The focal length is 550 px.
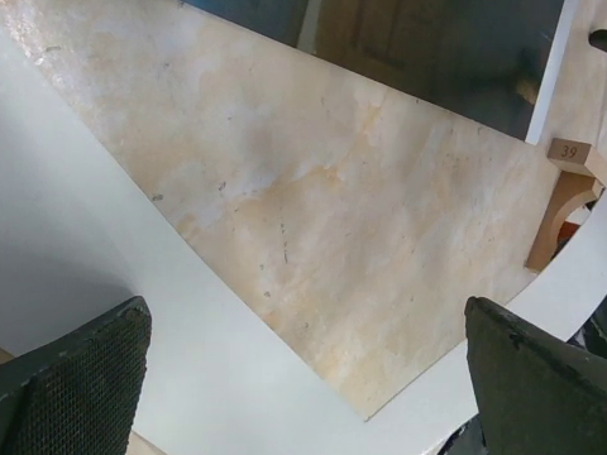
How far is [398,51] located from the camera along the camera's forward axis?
0.678ft

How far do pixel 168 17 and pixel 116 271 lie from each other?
6.6cm

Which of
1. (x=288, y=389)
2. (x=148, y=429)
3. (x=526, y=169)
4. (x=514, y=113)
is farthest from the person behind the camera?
(x=526, y=169)

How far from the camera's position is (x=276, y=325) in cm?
20.0

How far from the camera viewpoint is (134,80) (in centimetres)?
13.3

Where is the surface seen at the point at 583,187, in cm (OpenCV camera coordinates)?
(20.2, -2.9, 39.2)

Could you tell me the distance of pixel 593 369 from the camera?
0.093 metres

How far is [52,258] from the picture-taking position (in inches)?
5.09

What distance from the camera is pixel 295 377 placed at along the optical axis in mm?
217

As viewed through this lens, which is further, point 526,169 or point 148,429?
point 526,169

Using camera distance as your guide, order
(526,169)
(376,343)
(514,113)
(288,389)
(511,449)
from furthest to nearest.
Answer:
(526,169) → (514,113) → (376,343) → (288,389) → (511,449)

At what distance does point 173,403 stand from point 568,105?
326 millimetres

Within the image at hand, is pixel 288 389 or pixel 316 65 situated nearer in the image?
pixel 316 65

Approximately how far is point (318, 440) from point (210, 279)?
0.374ft

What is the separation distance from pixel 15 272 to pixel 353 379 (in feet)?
0.555

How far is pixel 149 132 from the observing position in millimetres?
140

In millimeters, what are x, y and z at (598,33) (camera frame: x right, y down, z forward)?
(196, -129, 362)

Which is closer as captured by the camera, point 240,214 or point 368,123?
point 240,214

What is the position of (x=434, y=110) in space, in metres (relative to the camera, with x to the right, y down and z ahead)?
(0.058, -0.051, 0.241)

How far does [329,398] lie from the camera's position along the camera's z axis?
242mm

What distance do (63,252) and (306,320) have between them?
0.350 feet

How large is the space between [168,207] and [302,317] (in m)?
0.082

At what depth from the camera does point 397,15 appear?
20.0 cm
